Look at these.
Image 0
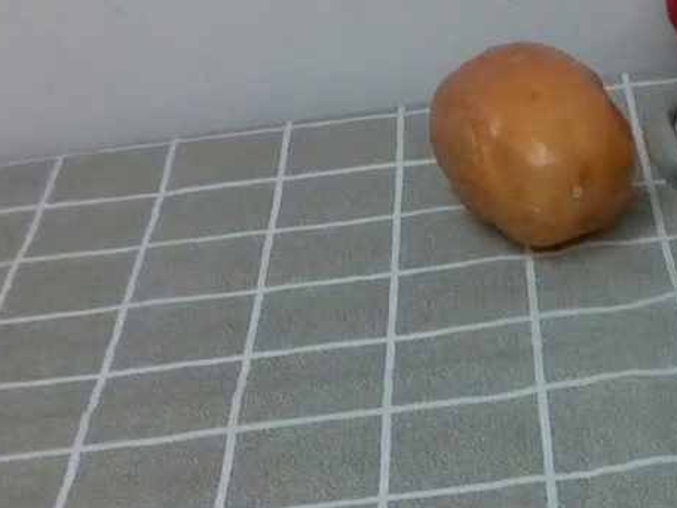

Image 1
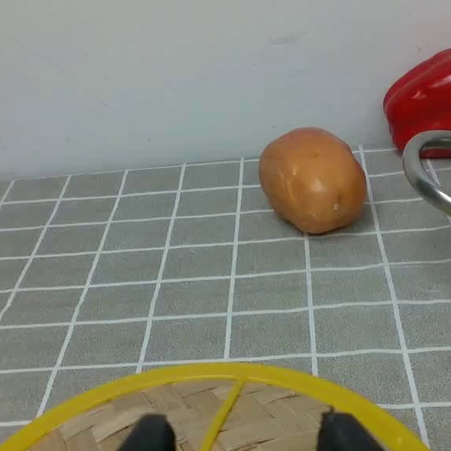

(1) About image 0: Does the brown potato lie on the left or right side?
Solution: Right.
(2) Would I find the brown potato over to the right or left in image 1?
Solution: Right.
